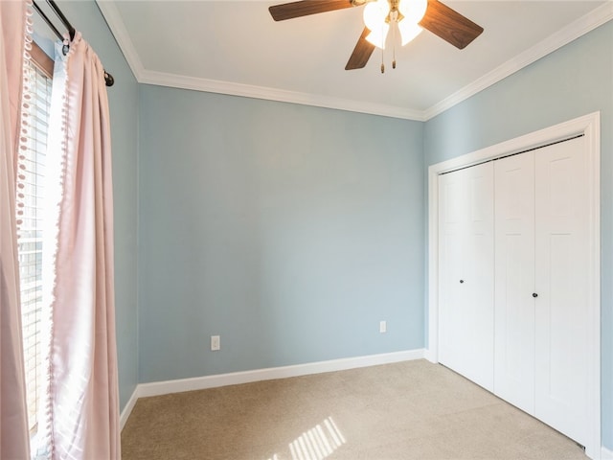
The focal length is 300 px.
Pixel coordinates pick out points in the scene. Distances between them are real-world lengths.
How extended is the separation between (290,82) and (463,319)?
260 centimetres

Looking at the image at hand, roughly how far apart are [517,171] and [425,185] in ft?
3.12

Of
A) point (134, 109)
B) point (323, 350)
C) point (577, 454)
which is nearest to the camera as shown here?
point (577, 454)

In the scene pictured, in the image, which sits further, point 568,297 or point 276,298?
point 276,298

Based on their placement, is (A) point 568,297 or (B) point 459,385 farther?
(B) point 459,385

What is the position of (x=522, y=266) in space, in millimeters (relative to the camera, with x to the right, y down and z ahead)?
(1597, 273, 2201)

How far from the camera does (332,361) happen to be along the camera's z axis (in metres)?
2.83

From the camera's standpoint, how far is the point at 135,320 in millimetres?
2279

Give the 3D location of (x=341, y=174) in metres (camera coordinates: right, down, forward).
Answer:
(0.34, -0.53, 2.88)

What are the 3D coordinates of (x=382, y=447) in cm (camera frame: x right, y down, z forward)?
(46, 132, 181)

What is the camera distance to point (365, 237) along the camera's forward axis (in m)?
2.95

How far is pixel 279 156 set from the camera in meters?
2.70

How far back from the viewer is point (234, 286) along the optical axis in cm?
257

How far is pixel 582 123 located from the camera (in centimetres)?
179

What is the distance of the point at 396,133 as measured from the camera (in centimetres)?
308

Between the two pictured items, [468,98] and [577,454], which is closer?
[577,454]

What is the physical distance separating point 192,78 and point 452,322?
3.18 meters

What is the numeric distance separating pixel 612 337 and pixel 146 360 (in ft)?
10.2

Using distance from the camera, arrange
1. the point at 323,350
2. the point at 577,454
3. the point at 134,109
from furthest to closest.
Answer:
the point at 323,350 → the point at 134,109 → the point at 577,454

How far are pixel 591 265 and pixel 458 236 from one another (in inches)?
41.9

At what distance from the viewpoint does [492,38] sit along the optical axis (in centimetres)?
196

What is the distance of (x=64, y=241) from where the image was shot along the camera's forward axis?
113 centimetres

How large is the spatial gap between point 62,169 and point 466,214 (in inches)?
111
